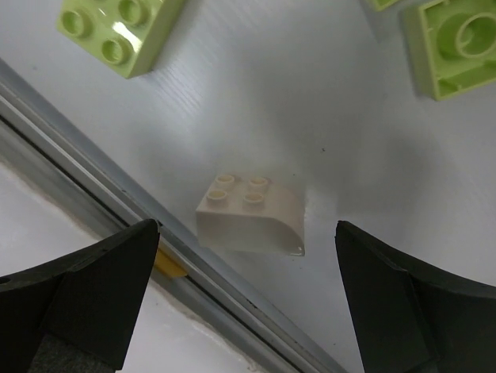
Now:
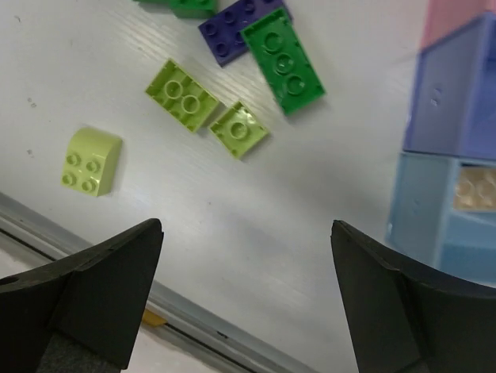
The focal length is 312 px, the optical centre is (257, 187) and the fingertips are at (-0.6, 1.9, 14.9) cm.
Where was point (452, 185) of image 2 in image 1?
out of view
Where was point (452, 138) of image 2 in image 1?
out of view
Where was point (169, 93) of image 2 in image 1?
out of view
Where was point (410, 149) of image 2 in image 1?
out of view
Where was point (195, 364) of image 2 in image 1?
[214, 339]
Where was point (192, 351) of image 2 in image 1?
[213, 320]
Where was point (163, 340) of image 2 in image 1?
[180, 304]
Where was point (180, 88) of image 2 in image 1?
out of view
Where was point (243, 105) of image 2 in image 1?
out of view
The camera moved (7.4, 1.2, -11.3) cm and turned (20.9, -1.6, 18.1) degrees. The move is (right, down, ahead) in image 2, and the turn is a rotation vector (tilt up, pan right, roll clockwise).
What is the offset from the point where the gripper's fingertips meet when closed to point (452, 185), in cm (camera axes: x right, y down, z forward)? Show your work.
Same point in image 1: out of view, so can't triangulate
Depth ≈ 17.1 cm
Right of the camera = (x - centre x) * depth / focal length = (452 - 257) * 17.1 / 312 = 10.7 cm
Down from the camera = (y - centre y) * depth / focal length = (185 - 187) * 17.1 / 312 = -0.1 cm
Offset = (right, down, depth) - fingertips = (10.7, -0.1, 17.1) - (-0.6, 1.9, 14.9) = (11.3, -2.0, 2.2) cm
Between the fingers? no
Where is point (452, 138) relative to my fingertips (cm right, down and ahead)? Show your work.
Same point in image 1: out of view, so can't triangulate
Depth ≈ 17.4 cm
Right of the camera = (x - centre x) * depth / focal length = (452 - 257) * 17.4 / 312 = 10.9 cm
Down from the camera = (y - centre y) * depth / focal length = (138 - 187) * 17.4 / 312 = -2.7 cm
Offset = (right, down, depth) - fingertips = (10.9, -2.7, 17.4) - (-0.6, 1.9, 14.9) = (11.5, -4.6, 2.5) cm
Between the fingers? no
